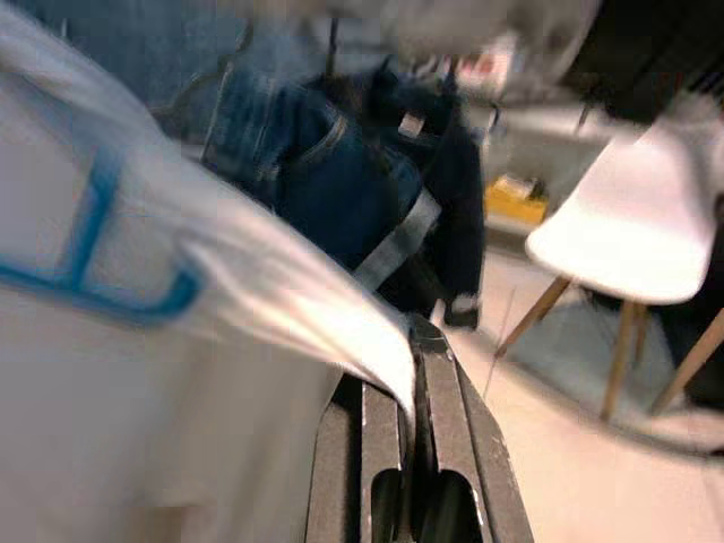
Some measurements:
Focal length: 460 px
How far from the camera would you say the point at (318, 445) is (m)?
The depth is 0.067 m.
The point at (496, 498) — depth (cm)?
Maybe 6.8 cm.
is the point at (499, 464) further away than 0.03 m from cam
yep
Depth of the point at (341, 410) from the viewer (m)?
That's 0.071 m.
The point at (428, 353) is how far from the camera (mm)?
That's 80 mm.
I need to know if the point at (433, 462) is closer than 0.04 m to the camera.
nope
